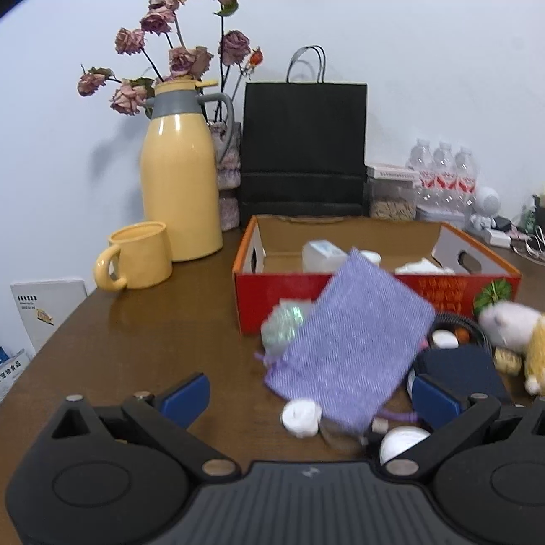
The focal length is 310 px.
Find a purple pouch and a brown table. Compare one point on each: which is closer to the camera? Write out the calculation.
Purple pouch: pixel (353, 340), depth ≈ 25.5 cm
Brown table: pixel (152, 336), depth ≈ 31.3 cm
Depths: 25.5 < 31.3
Closer to the camera: purple pouch
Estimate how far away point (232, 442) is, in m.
0.204
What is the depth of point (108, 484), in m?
0.046
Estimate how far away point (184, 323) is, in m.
0.337
